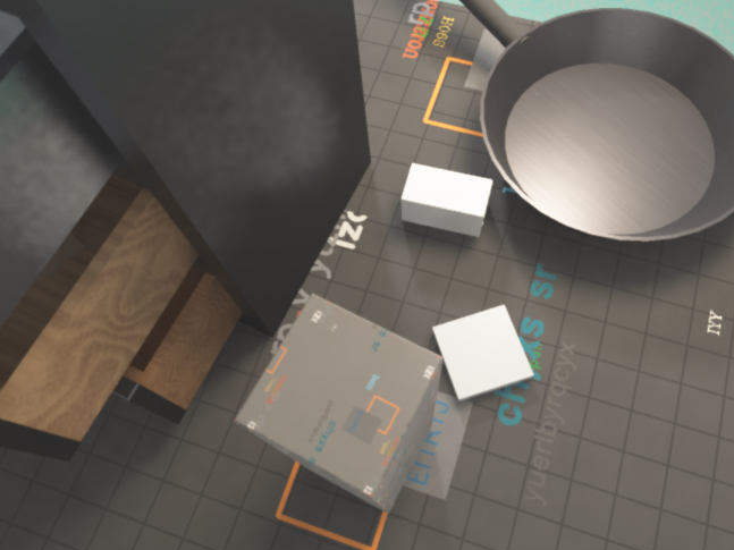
1. Work out which of the tile at <481, 353> and the box at <346, 400> is closer to the camera.
The nearer one is the box.
2. what is distance of the pan at <617, 118> to the camera
About 22.0 inches from the camera.
3. Tell me how much more distant the spot at pixel <555, 9> is than the block at <445, 200>.
40.1 inches more distance.
4. In three-dimensional space, how far apart are the spot at pixel <169, 255> and the block at <445, 200>?
~9.2 inches
5. The spot at pixel <690, 199>: more than 10 inches from the lens or not?
Yes.
6. I want to know how far the spot at pixel <169, 255> is from the camera.
Depth: 14.3 inches.
